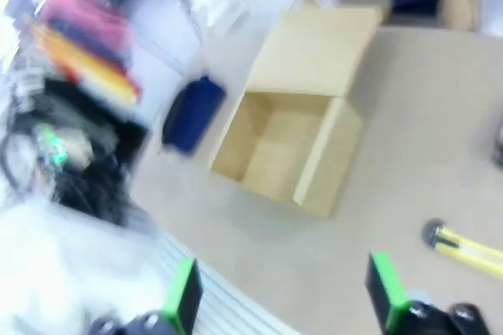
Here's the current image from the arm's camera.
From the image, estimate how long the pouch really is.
0.20 metres.
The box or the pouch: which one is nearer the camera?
The box.
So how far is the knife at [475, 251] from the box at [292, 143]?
0.38 metres.
